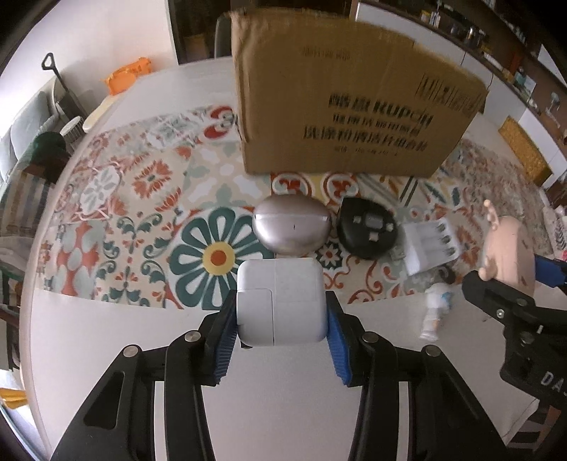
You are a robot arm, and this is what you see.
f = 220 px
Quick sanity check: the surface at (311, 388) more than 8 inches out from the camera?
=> Nope
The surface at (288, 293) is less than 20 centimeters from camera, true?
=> Yep
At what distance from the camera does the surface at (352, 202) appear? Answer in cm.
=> About 17.3 centimeters
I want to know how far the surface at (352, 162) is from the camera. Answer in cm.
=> About 19.9 centimeters
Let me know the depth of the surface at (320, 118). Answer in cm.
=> About 14.8 centimeters
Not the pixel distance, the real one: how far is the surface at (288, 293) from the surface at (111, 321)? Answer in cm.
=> About 16.8 centimeters
